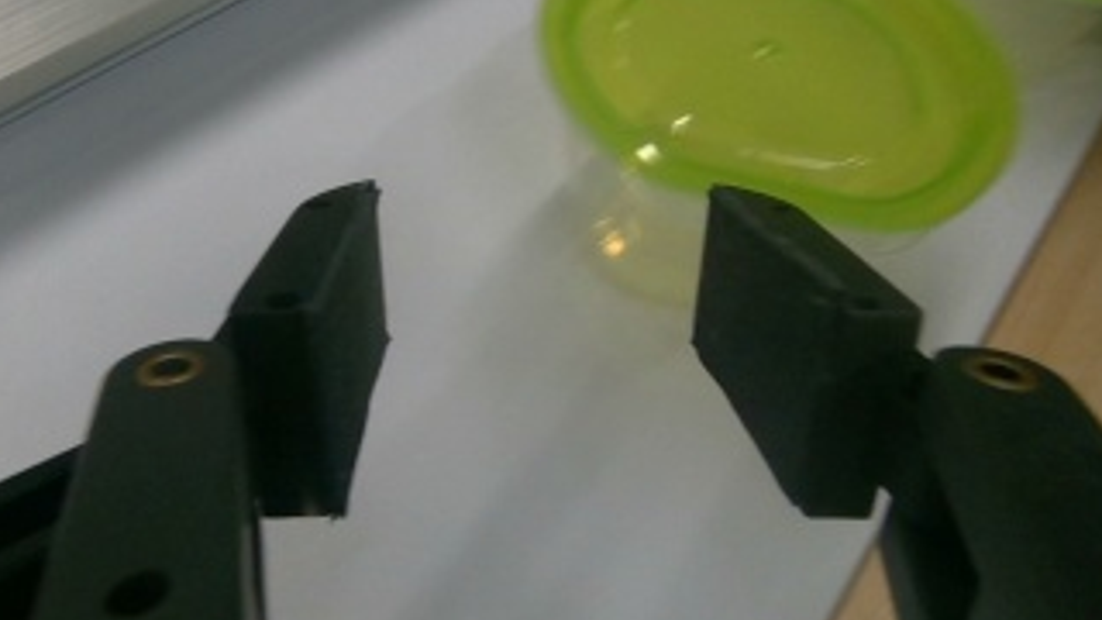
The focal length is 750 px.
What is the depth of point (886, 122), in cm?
16.3
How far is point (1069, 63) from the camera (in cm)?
27.0
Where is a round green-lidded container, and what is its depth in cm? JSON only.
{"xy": [773, 63], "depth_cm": 17.2}
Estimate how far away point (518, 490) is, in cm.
16.7
